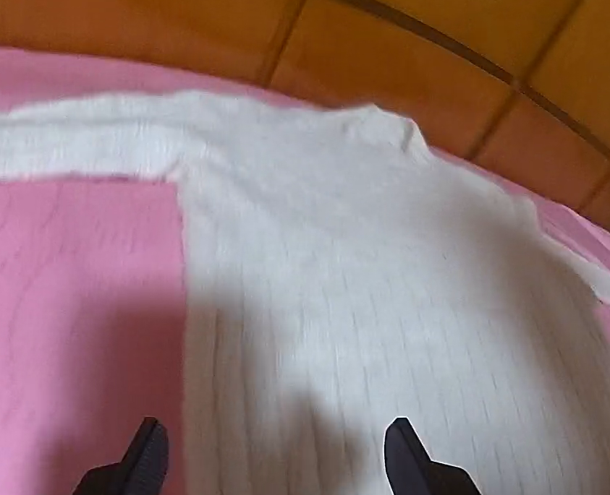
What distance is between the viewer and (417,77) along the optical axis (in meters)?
0.56

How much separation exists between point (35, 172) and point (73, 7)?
0.28 m

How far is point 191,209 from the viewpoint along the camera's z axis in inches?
10.30

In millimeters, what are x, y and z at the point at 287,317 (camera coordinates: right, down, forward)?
(-9, 37, 231)

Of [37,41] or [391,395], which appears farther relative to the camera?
[37,41]

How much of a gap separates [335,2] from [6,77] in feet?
1.18

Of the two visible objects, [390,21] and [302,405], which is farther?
[390,21]

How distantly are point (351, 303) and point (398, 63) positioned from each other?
1.343ft

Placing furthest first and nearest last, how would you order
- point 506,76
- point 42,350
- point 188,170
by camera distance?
point 506,76
point 188,170
point 42,350

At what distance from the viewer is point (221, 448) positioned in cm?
16.5

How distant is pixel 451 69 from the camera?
22.16 inches

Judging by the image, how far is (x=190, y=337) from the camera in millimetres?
200

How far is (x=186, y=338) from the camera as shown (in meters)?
0.20

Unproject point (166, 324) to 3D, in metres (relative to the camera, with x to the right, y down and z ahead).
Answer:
(-0.065, 0.036, 0.200)

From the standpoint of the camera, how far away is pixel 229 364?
7.71 inches

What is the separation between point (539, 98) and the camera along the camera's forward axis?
0.63 m

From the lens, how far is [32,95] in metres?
0.32

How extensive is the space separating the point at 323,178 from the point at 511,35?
0.42 m

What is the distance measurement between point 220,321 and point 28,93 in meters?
0.28

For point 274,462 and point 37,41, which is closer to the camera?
point 274,462

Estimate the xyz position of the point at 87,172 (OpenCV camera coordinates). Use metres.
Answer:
(-0.133, -0.051, 0.252)

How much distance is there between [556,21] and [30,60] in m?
0.68

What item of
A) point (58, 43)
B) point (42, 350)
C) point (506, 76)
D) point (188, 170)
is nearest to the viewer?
point (42, 350)
